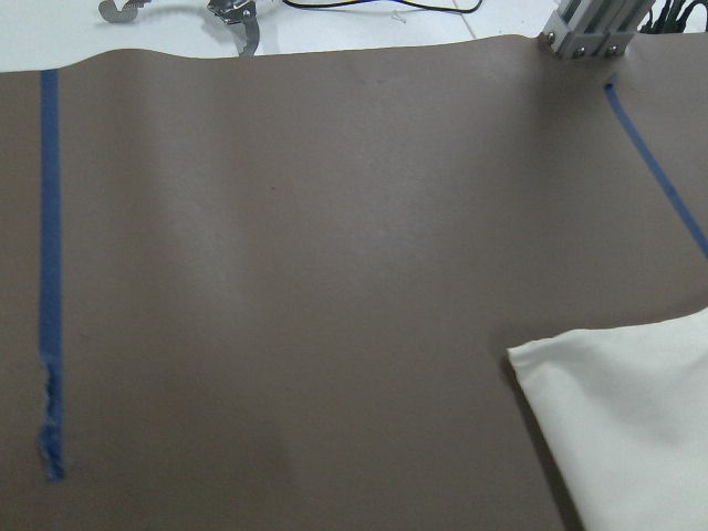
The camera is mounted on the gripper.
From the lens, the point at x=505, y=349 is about twenty-eight centimetres away.
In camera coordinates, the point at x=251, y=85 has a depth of thirty-five centimetres.
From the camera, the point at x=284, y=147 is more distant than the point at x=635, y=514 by eight centimetres.
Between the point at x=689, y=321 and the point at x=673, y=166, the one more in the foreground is the point at x=689, y=321.
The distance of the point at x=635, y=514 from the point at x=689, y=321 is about thirteen centimetres.
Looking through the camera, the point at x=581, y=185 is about thirty-five centimetres away.
